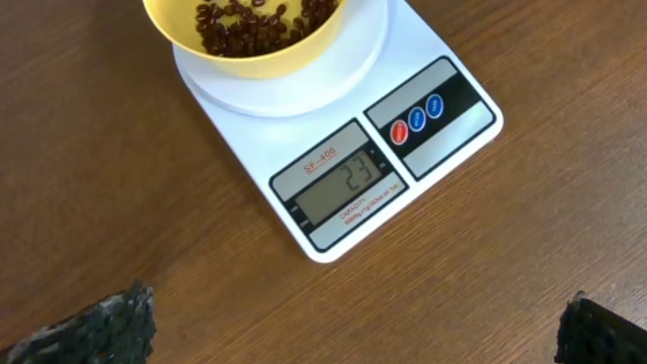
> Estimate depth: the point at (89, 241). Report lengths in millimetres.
300 millimetres.
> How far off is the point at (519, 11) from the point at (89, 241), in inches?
13.3 inches.
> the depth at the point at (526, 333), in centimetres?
25.4 centimetres.
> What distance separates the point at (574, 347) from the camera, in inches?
3.6 inches.
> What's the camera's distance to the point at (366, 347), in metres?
0.263 metres.
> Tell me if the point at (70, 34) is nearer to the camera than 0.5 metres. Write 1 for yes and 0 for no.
1
